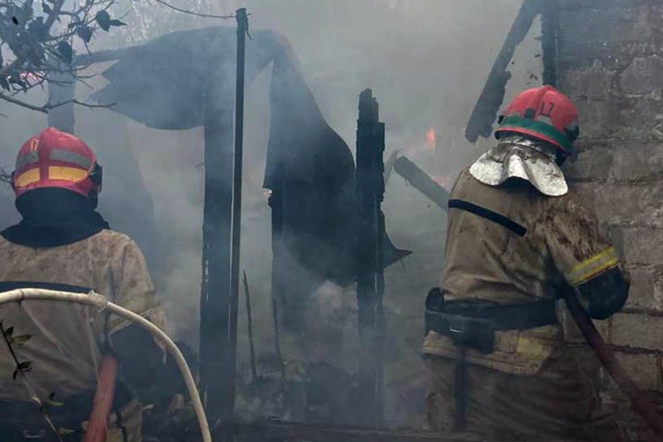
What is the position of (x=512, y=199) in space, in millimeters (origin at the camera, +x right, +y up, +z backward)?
(950, 114, -3740)

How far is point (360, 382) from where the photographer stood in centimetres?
600

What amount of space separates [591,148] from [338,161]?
2.19 m

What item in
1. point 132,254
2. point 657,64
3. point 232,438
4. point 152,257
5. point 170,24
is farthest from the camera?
point 170,24

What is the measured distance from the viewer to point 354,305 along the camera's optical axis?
901cm

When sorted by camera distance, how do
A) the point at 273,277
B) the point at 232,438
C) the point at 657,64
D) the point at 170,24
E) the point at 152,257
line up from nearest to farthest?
the point at 232,438
the point at 657,64
the point at 273,277
the point at 152,257
the point at 170,24

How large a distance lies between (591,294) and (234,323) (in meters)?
2.91

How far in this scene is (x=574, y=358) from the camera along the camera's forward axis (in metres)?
3.71

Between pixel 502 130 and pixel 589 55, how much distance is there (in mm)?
2001

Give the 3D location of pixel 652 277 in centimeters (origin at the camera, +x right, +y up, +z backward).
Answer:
(239, -42, -535)

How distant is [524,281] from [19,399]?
257 centimetres

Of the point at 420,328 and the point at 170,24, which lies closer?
the point at 420,328

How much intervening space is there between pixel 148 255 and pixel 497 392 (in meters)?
5.89

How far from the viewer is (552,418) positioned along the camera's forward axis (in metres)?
3.74

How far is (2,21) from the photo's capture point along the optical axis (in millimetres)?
3946

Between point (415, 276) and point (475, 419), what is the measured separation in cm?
745

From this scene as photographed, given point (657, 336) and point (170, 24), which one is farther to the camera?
point (170, 24)

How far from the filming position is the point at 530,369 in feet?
12.0

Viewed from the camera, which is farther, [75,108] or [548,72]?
[75,108]

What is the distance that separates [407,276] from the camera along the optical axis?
11257 mm

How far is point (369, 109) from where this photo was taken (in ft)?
18.7

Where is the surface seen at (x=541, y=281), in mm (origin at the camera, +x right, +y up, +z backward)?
(1106, -322, -3770)

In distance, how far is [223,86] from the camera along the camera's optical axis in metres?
6.20
